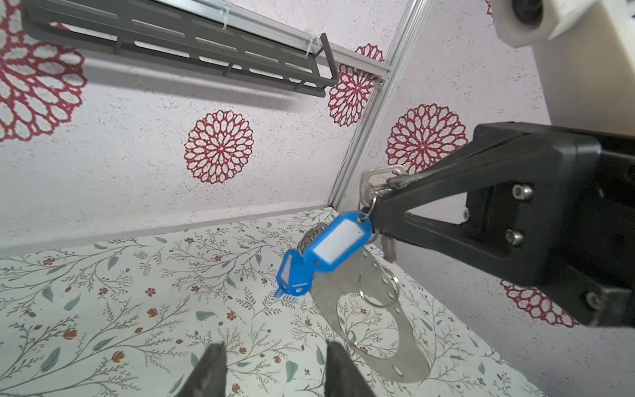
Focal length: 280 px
Prompt: What's farther from the viewpoint: the surface at (x=112, y=187) or the surface at (x=483, y=253)? Reply in plain English.
Response: The farther one is the surface at (x=112, y=187).

Prompt: From the camera's viewpoint, is the surface at (x=572, y=281) closer in than the surface at (x=478, y=212)? Write 1 for yes and 0 for no.
Response: 1

Prompt: As seen in the photo, which lies farther from the camera: the surface at (x=235, y=42) or the slick blue tag seen at (x=337, y=242)? Reply in plain English.
Response: I think the surface at (x=235, y=42).

Prompt: depth of the surface at (x=239, y=49)
(Unit: mm) A rough figure will do. Reply in plain English.
Response: Its depth is about 462 millimetres.

Prompt: For this image, determine the depth of the surface at (x=517, y=242). (Unit: mm) A rough figure will do. Reply in plain English.
Response: That's 145 millimetres.

